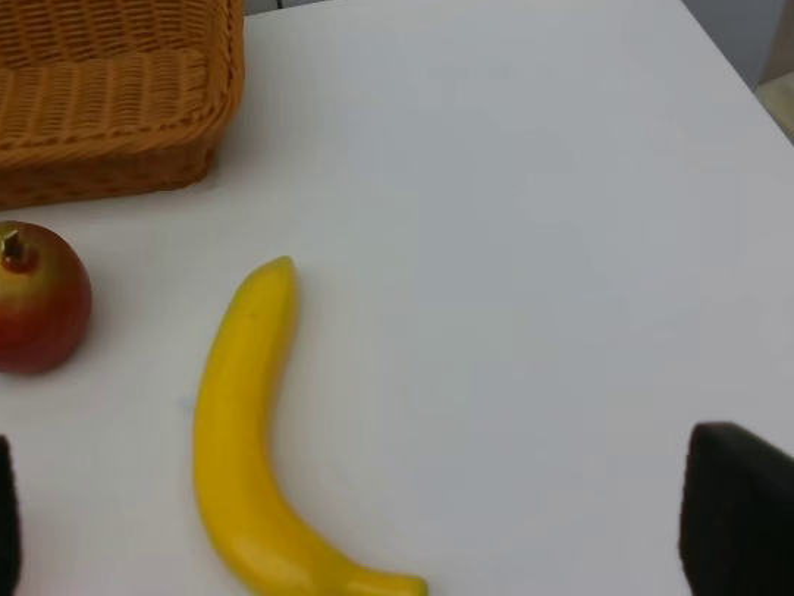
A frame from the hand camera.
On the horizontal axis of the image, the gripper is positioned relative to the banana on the right.
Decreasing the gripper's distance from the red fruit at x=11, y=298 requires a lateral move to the left.
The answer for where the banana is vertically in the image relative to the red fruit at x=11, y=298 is down.
